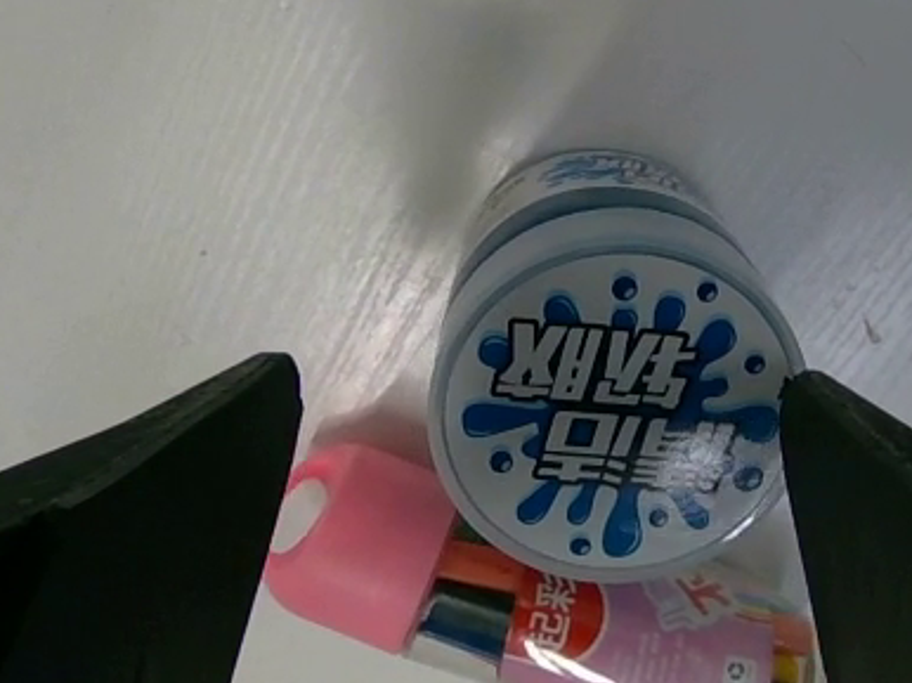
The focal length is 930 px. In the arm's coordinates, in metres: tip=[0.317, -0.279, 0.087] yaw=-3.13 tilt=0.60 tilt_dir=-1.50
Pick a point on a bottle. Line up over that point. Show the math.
Bottle: at (691, 667)
Going straight down, the gripper lands at: (535, 377)
Error right in the image ≈ 0.032 m
Error up in the image ≈ -0.083 m
Image right, in the arm's axes = (cos(yaw), sin(yaw)) = (cos(-3.13), sin(-3.13)) = (-1.000, -0.012)
Image up, in the arm's axes = (-sin(yaw), cos(yaw)) = (0.012, -1.000)
Move = error right × image right + error up × image up = 0.032 × (-1.000, -0.012) + (-0.083) × (0.012, -1.000) = (-0.033, 0.083) m
New position = tip + move = (0.317, -0.279) + (-0.033, 0.083) = (0.284, -0.196) m
Length of the move = √((-0.033)² + 0.083²) = 0.089 m
Lined up already (within 0.02 m)? 0.089 ≥ 0.02, so no
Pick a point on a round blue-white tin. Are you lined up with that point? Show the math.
Round blue-white tin: at (615, 360)
Going straight down, the gripper lands at: (535, 377)
Error right in the image ≈ 0.013 m
Error up in the image ≈ 0.003 m
Image right, in the arm's axes = (cos(yaw), sin(yaw)) = (cos(-3.13), sin(-3.13)) = (-1.000, -0.012)
Image up, in the arm's axes = (-sin(yaw), cos(yaw)) = (0.012, -1.000)
Move = error right × image right + error up × image up = 0.013 × (-1.000, -0.012) + 0.003 × (0.012, -1.000) = (-0.013, -0.003) m
New position = tip + move = (0.317, -0.279) + (-0.013, -0.003) = (0.304, -0.282) m
Length of the move = √((-0.013)² + (-0.003)²) = 0.013 m
Lined up (within 0.02 m)? 0.013 < 0.02, so yes
